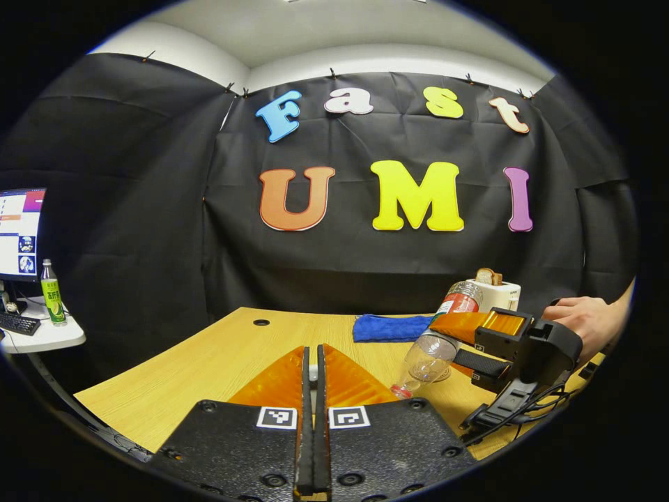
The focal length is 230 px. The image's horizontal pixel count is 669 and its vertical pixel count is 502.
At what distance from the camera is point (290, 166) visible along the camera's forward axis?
85.9 cm

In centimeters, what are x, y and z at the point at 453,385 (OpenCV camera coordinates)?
(23.4, 28.5, 30.3)

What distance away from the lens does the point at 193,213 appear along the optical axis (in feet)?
2.557

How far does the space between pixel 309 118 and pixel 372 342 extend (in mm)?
1059

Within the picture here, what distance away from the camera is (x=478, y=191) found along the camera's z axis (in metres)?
0.706

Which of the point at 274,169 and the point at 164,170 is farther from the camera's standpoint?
the point at 274,169

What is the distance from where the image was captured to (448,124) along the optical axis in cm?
74.3

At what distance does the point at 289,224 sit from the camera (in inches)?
32.18

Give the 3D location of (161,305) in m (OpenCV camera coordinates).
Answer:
(-0.632, 0.225, 0.615)

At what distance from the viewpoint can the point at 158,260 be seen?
622mm

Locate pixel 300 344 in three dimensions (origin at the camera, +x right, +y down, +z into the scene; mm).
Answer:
(-83, 265, 509)

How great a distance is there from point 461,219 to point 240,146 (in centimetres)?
102.7

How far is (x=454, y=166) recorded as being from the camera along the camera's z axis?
2.398 feet

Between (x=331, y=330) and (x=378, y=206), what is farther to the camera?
(x=378, y=206)

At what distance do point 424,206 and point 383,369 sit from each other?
0.620 m

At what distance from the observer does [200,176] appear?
808 mm

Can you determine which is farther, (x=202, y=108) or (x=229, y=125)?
(x=229, y=125)

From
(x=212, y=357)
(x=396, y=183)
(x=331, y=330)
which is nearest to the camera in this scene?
(x=212, y=357)

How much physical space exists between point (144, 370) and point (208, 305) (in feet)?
1.973

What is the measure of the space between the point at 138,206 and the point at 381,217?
0.877m

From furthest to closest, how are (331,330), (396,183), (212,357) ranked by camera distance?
(396,183)
(331,330)
(212,357)

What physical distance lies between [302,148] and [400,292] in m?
0.767

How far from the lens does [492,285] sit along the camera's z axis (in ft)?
1.911
